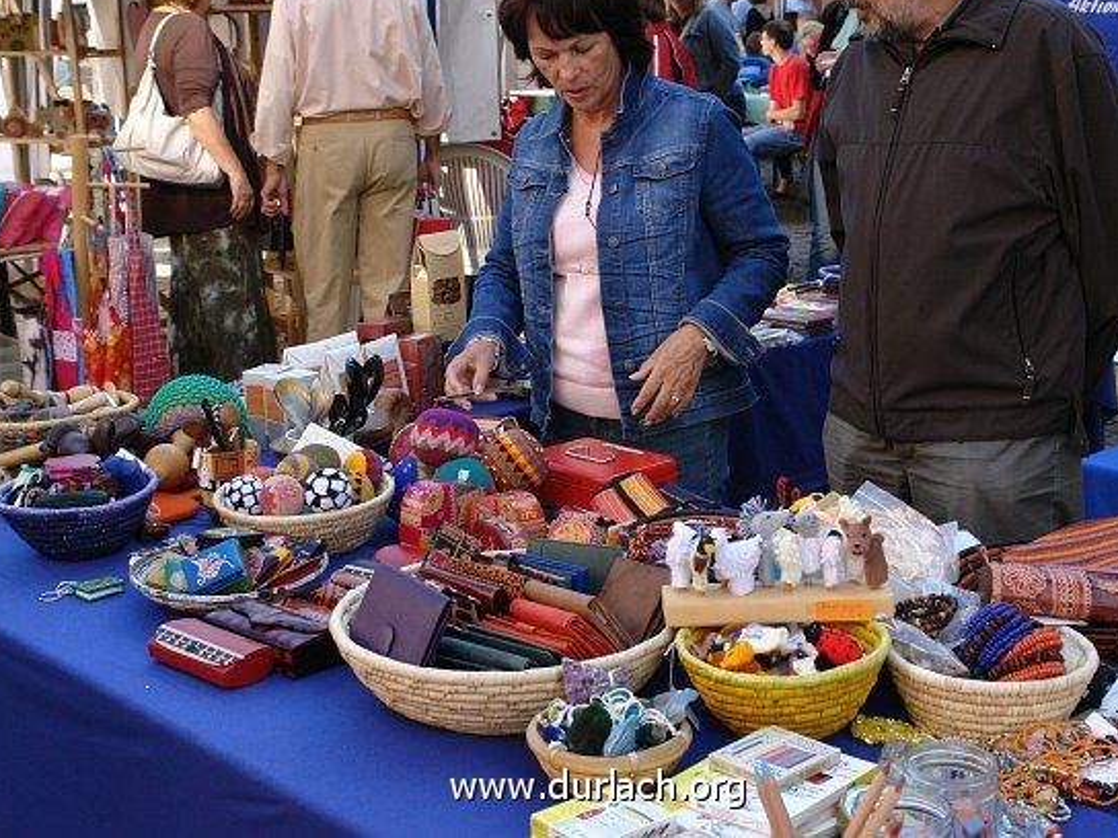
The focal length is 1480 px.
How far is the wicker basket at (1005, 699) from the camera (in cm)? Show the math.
Edges: (892, 683), (1099, 661)
Real span ~ 22.0 cm
Span in the image = sqrt((1099 - 892)**2 + (683 - 661)**2) = 208 px
Distance = focal length * real span / span in the image = 1480 * 22.0 / 208 = 156.5 cm
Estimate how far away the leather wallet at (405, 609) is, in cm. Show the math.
Edges: (355, 606), (442, 636)
Real span ~ 10.4 cm
Span in the image = sqrt((442 - 355)**2 + (636 - 606)**2) = 92 px
Distance = focal length * real span / span in the image = 1480 * 10.4 / 92 = 167.3 cm
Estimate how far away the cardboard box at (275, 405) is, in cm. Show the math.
Edges: (280, 363), (280, 448)
Real span ~ 15.8 cm
Span in the image = 448 - 363 = 85 px
Distance = focal length * real span / span in the image = 1480 * 15.8 / 85 = 275.1 cm
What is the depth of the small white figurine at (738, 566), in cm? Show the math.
Edges: (740, 538), (740, 596)
Real span ~ 6.3 cm
Span in the image = 596 - 538 = 58 px
Distance = focal length * real span / span in the image = 1480 * 6.3 / 58 = 160.8 cm
